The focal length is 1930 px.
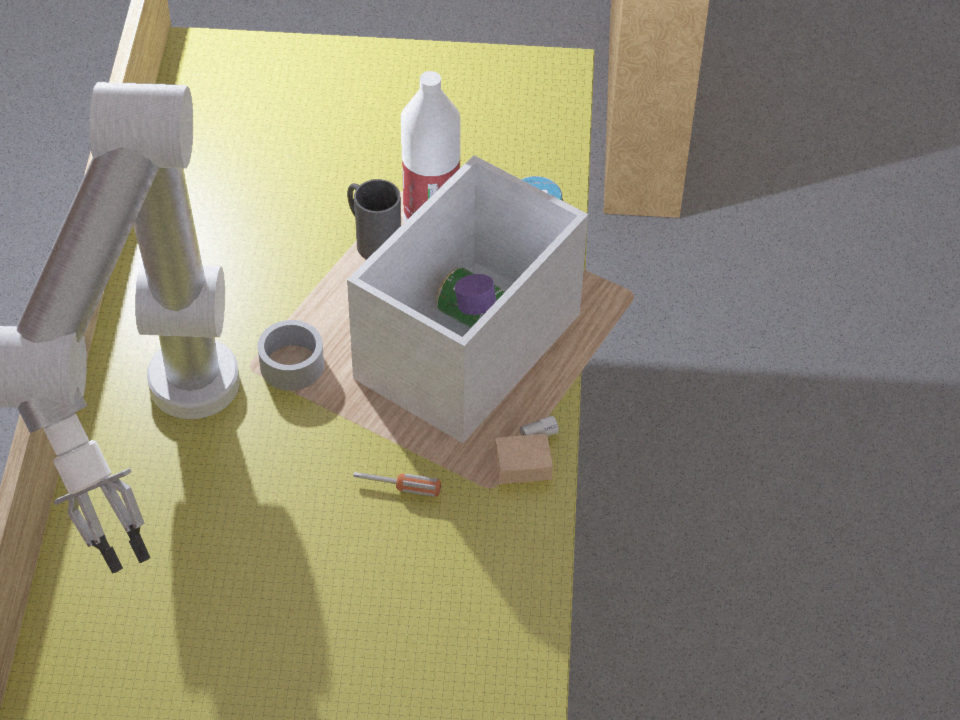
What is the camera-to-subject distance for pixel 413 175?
289.5cm

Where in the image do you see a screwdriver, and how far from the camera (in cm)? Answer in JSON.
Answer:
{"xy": [408, 483], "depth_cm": 269.2}

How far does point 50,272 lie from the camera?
2.33 meters

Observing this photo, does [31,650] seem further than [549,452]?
No

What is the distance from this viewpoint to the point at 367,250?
2966 millimetres

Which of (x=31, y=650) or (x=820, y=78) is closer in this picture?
(x=31, y=650)

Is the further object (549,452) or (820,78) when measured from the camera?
(820,78)

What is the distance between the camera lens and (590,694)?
137.83 inches

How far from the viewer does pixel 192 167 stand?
3105mm

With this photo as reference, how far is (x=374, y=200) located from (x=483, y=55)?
17.54 inches

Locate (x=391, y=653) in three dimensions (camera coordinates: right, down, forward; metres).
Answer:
(-0.117, 0.387, 2.549)

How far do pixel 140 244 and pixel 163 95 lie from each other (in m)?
0.27

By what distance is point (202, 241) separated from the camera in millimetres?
3005

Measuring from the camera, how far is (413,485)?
105.95 inches

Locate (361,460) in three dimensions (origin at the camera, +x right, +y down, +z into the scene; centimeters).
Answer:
(-16.8, 14.3, 274.6)

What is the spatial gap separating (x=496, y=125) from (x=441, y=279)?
384mm

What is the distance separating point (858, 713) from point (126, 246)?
1.55 metres

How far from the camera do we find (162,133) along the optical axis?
230.8cm
